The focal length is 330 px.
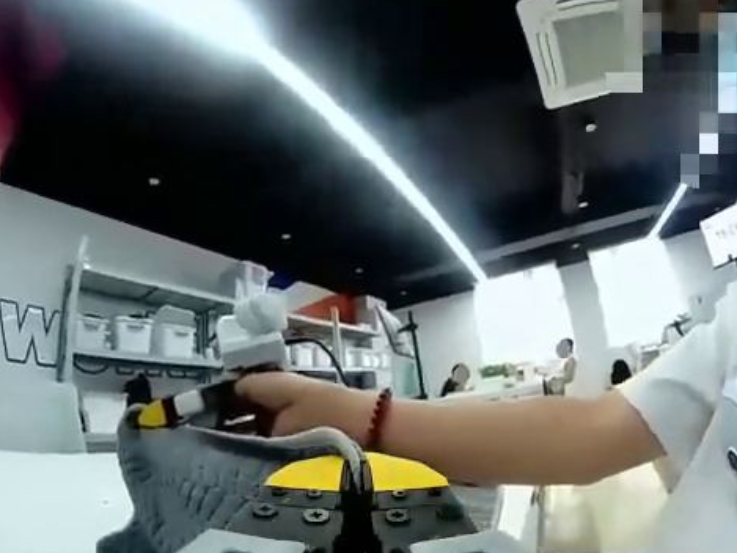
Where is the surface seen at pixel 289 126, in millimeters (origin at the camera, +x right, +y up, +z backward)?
(-566, 1125, -2241)

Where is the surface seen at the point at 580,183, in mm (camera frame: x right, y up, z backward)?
(2473, 1143, -3198)

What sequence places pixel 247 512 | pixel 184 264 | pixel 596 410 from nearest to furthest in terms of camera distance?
pixel 247 512
pixel 596 410
pixel 184 264

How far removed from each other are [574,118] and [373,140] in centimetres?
181.2

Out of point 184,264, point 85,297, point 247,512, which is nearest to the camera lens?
point 247,512

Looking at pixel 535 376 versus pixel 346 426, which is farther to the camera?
pixel 535 376

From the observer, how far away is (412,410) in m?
0.254

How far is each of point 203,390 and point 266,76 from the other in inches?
82.75

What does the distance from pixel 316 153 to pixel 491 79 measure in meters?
1.486

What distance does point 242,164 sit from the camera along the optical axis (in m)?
2.491

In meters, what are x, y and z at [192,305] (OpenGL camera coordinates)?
(-1.602, -0.239, -2.719)

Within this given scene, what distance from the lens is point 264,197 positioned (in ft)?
9.715

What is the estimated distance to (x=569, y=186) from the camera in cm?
326.2

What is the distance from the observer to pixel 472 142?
2.608 m

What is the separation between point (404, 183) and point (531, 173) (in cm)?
144.4

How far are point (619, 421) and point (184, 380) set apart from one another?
3399mm

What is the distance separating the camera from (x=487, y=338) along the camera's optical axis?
5.353 meters

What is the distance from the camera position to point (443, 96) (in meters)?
2.127

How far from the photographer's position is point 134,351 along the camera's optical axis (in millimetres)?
1870

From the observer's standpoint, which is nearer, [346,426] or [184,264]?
[346,426]

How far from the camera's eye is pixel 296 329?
3.779m

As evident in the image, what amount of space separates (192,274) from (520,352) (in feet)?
16.273

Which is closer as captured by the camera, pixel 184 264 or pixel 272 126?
pixel 272 126
